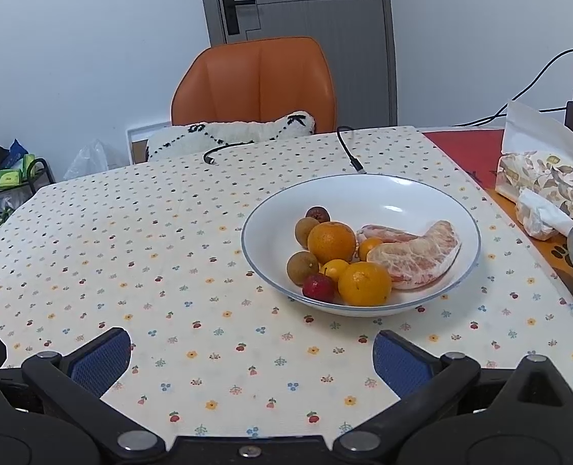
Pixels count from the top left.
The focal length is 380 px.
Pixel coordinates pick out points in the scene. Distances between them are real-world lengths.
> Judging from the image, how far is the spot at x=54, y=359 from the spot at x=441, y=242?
Roughly 0.294 m.
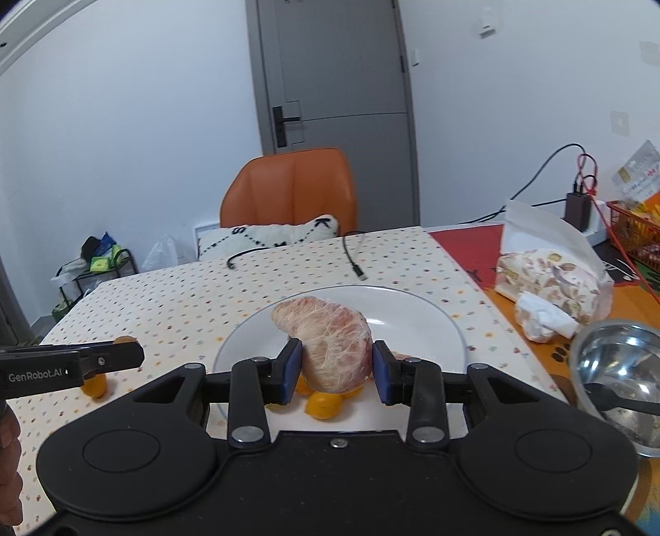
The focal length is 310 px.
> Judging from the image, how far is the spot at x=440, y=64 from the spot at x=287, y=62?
Roughly 0.825 m.
